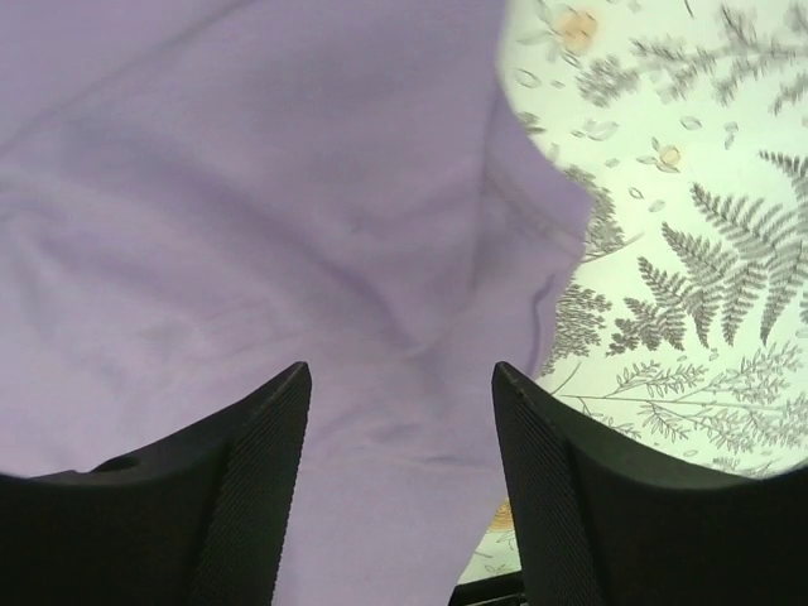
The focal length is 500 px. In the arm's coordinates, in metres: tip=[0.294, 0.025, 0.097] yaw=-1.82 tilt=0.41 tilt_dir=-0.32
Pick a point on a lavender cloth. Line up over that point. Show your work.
Lavender cloth: pixel (256, 186)
Going straight down, the gripper lands at: (396, 268)
Error right in the image: about -0.057 m
Error up in the image: about 0.038 m
Image right, in the arm's axes = (cos(yaw), sin(yaw)) = (cos(-1.82), sin(-1.82)) = (-0.247, -0.969)
Image up, in the arm's axes = (-sin(yaw), cos(yaw)) = (0.969, -0.247)
Move = error right * image right + error up * image up = -0.057 * (-0.247, -0.969) + 0.038 * (0.969, -0.247) = (0.051, 0.046) m
Target = tip + move = (0.294, 0.025) + (0.051, 0.046) = (0.345, 0.071) m
Length of the move = sqrt(0.051^2 + 0.046^2) = 0.069 m
Lined up already (within 0.02 m)? 0.069 >= 0.02, so no
